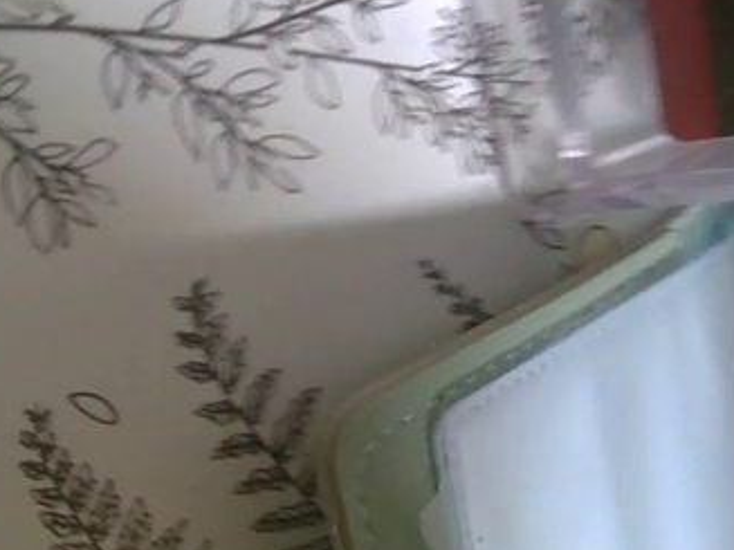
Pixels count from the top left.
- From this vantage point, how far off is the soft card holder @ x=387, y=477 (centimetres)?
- 9.6 centimeters
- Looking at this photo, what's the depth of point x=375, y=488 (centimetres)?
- 9.5 centimeters
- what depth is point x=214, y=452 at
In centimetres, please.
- 9.2 centimeters
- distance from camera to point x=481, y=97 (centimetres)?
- 10.5 centimeters
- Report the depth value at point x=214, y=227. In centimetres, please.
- 9.0 centimeters
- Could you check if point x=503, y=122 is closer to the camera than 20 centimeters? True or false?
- true
